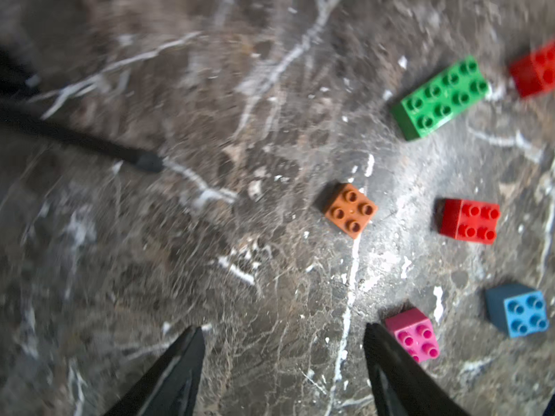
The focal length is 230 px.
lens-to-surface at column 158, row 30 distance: 0.196 meters
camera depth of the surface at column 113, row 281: 0.216 meters
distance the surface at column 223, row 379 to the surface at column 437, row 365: 0.201 meters
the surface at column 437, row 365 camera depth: 0.221 meters
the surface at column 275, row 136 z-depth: 0.203 meters
